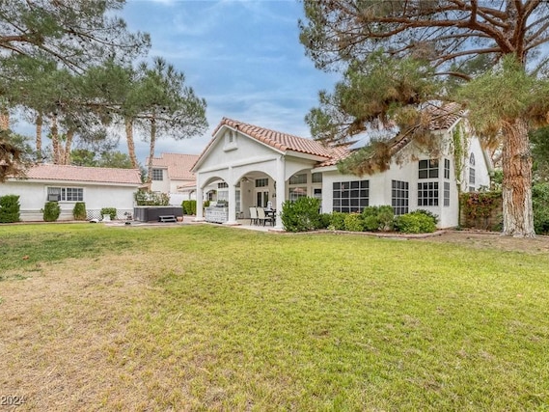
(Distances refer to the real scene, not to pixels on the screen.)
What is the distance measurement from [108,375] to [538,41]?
1569 cm

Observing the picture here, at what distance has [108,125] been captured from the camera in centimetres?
938

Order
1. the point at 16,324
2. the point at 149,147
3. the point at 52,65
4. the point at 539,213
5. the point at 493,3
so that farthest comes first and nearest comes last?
the point at 149,147, the point at 539,213, the point at 493,3, the point at 52,65, the point at 16,324

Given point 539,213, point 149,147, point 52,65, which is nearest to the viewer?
point 52,65

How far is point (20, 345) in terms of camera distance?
11.4 feet

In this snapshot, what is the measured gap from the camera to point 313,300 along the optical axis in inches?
186

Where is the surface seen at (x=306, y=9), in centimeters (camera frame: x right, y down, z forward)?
(112, -687, 1022)

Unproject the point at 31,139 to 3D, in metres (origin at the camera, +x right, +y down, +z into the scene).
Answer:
(-8.80, -2.41, 10.80)

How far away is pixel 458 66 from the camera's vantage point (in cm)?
1218

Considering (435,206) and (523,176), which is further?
(435,206)

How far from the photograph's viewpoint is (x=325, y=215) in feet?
48.1

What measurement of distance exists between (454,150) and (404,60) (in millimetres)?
7577

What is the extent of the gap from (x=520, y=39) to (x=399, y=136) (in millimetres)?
5095

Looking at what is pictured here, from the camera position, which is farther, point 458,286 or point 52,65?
point 52,65

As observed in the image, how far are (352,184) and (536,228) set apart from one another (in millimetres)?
7868

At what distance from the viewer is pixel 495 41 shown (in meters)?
10.9

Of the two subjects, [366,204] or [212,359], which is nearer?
[212,359]

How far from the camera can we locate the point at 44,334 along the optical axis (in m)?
3.74

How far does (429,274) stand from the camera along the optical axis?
6.10 metres

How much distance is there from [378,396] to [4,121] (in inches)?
541

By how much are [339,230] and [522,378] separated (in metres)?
11.4

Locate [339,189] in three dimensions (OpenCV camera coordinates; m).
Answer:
(3.31, -0.83, 14.91)

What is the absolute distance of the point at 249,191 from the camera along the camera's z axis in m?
22.3
